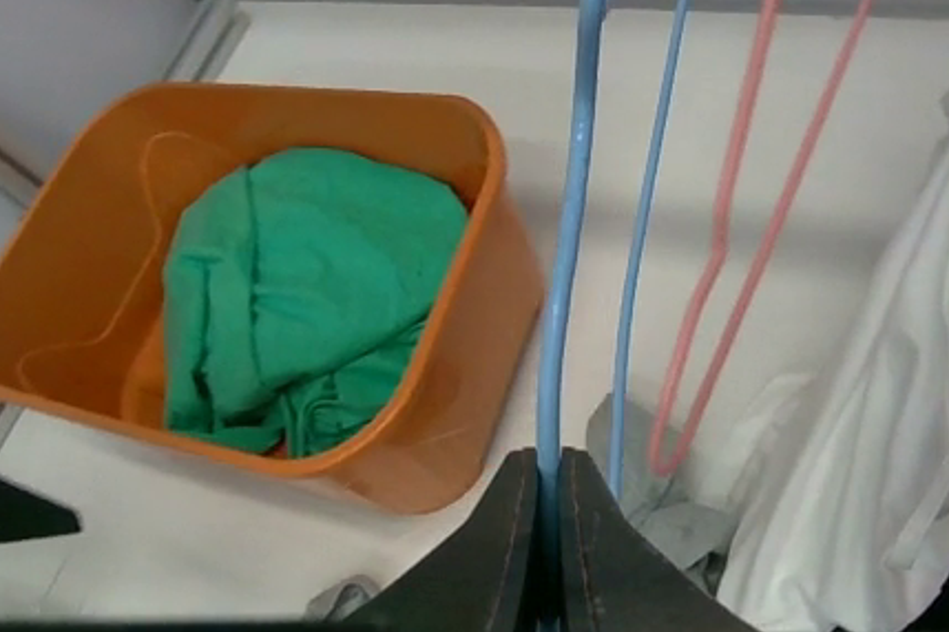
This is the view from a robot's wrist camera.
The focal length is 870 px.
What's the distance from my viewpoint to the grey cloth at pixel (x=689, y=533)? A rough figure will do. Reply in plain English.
In this image, the depth of the grey cloth at pixel (x=689, y=533) is roughly 51 centimetres.
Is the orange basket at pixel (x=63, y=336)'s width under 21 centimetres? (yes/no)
no
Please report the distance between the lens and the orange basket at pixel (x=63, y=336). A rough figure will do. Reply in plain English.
Relative to the camera, the orange basket at pixel (x=63, y=336) sits at a depth of 69 centimetres.
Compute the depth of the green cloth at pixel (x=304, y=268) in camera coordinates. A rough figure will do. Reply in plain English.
The green cloth at pixel (x=304, y=268) lies at roughly 64 centimetres from the camera.
